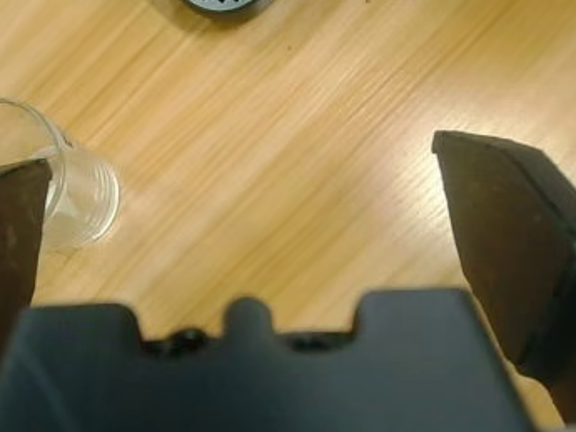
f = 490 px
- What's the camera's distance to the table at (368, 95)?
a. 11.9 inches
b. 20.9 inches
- a
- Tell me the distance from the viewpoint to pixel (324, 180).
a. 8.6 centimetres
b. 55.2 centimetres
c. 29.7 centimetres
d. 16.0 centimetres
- c
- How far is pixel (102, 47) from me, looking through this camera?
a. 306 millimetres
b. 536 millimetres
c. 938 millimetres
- a
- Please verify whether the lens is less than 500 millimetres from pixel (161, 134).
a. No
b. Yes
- b
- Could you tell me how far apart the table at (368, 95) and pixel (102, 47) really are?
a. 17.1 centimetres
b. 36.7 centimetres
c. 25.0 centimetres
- a
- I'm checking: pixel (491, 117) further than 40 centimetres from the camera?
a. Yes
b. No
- b
